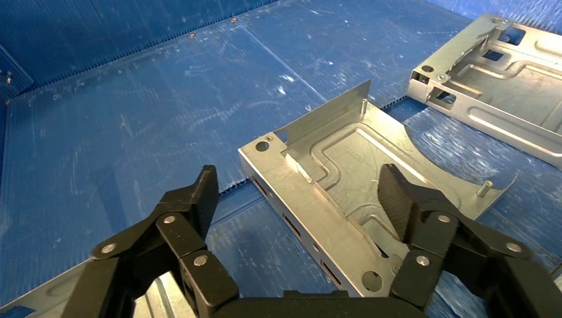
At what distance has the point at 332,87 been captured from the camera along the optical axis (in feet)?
0.772

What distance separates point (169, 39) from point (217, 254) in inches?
10.21

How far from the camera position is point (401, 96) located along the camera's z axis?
0.732 ft

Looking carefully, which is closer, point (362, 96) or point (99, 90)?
point (362, 96)

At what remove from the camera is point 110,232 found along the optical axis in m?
0.173

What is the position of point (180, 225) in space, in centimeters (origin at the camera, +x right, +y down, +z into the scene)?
(-3.7, 2.3, 10.6)

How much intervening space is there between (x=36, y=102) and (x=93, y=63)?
0.208 feet

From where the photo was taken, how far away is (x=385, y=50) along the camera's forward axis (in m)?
0.264

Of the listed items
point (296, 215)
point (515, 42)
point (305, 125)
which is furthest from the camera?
point (515, 42)

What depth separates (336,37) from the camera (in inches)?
11.25

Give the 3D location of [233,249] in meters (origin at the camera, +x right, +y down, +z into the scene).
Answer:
(-0.026, 0.048, 0.158)

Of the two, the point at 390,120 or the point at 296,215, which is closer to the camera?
the point at 296,215

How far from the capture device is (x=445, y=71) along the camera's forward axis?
7.97 inches

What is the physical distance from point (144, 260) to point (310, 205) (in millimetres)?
76

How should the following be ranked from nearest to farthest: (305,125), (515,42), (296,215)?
(296,215) < (305,125) < (515,42)

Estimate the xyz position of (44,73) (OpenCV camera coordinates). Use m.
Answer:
(-0.230, -0.086, 0.276)

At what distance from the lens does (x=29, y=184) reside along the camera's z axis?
0.669 ft

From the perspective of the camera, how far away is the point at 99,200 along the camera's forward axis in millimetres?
189

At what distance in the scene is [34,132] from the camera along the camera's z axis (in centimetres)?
23.9

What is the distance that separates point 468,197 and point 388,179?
5.5 cm

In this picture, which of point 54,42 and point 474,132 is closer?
point 474,132

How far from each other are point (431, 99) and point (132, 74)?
267 mm
